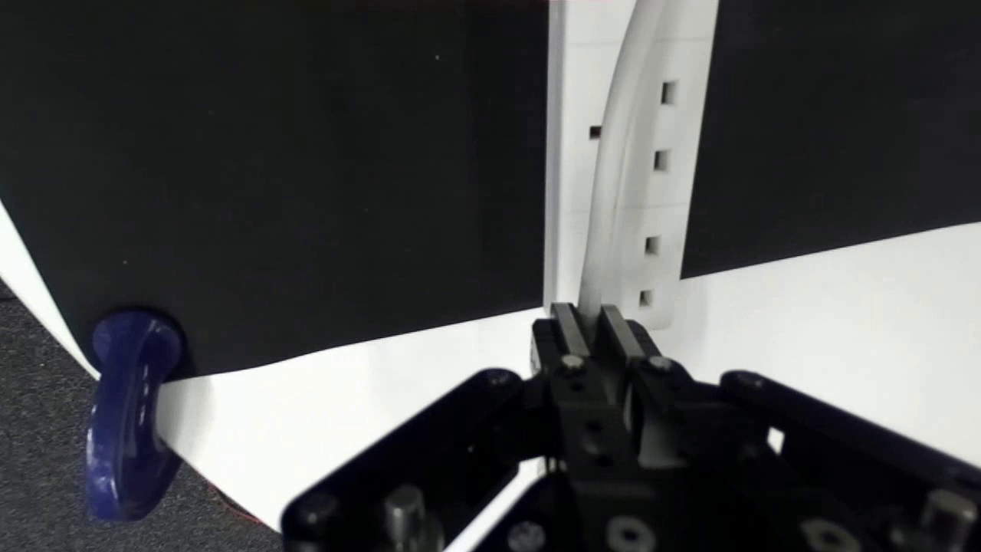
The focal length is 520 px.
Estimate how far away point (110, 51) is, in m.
0.165
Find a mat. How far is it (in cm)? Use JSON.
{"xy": [306, 169], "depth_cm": 19.0}
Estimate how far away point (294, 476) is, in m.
0.250
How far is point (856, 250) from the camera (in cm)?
24.7
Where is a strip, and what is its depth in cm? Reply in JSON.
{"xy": [682, 183], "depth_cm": 18.8}
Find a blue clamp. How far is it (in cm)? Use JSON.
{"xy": [131, 413], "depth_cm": 20.2}
